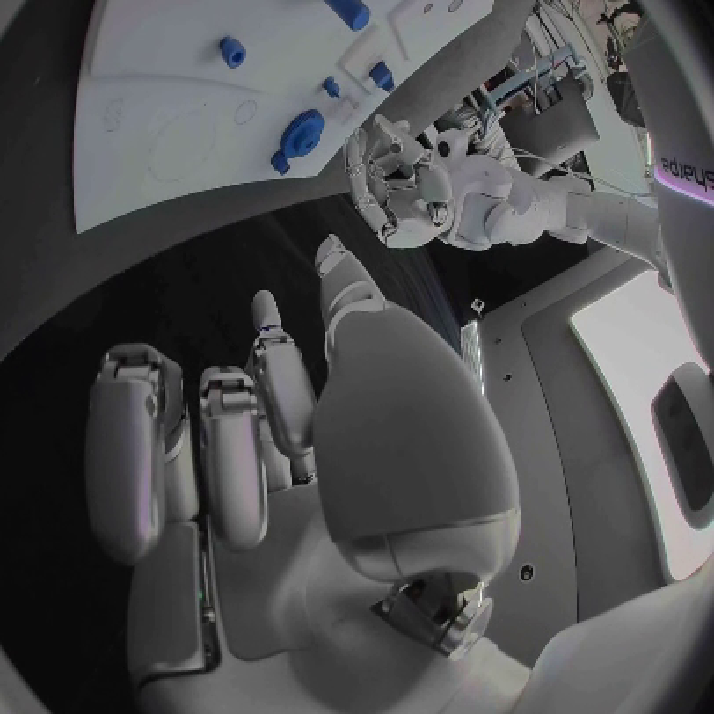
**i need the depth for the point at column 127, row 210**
12.5 centimetres

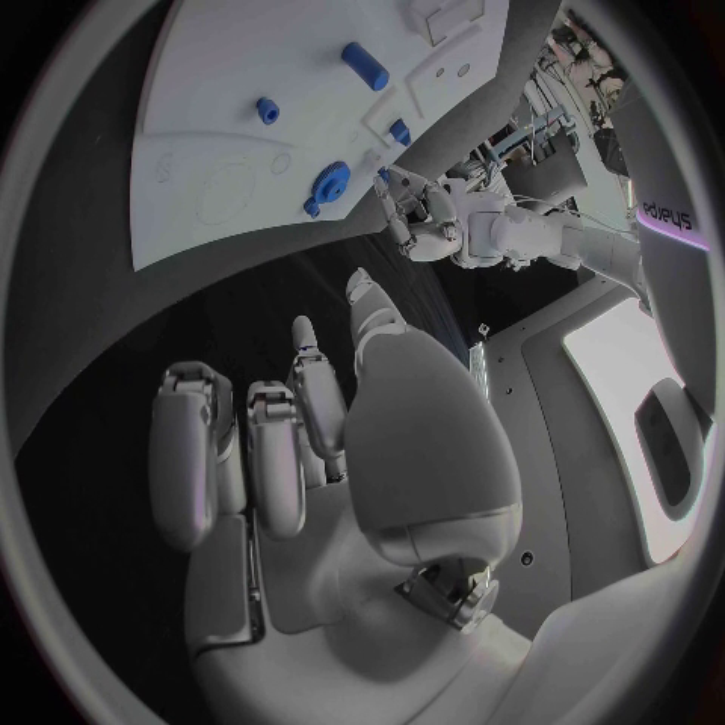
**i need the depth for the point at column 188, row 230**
14.1 centimetres

